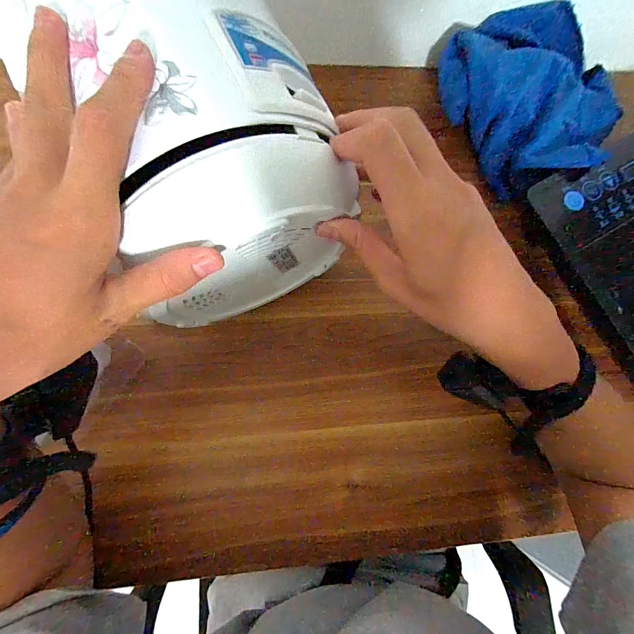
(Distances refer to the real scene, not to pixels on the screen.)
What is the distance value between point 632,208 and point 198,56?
45.8 centimetres

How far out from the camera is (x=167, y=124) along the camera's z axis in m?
0.159

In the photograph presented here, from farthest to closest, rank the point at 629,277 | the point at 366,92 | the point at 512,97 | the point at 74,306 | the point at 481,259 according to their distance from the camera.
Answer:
the point at 366,92, the point at 512,97, the point at 629,277, the point at 481,259, the point at 74,306

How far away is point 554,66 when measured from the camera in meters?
0.382

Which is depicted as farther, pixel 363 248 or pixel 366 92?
pixel 366 92

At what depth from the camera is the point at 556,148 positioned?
1.189 ft

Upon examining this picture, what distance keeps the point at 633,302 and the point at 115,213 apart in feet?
1.602

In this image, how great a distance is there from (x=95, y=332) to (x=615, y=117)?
0.603 metres

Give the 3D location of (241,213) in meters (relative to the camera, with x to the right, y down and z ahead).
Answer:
(-0.040, -0.054, 0.166)

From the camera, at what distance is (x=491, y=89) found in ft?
1.251

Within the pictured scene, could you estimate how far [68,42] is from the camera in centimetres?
17.0

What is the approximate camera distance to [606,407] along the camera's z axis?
366 millimetres

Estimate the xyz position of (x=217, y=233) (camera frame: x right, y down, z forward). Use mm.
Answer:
(-53, -44, 167)

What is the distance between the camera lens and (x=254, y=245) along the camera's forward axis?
0.199m

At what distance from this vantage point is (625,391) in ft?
1.142

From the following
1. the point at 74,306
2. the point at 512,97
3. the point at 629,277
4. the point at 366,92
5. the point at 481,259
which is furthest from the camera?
the point at 366,92

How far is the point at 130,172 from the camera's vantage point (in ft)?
0.522

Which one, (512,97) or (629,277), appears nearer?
(629,277)

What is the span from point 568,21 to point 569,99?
0.096 metres

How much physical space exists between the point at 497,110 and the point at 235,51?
354 mm

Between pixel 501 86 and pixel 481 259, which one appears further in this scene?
pixel 501 86

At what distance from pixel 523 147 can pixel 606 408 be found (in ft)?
1.107

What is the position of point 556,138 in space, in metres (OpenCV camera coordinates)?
(0.286, -0.210, 0.366)
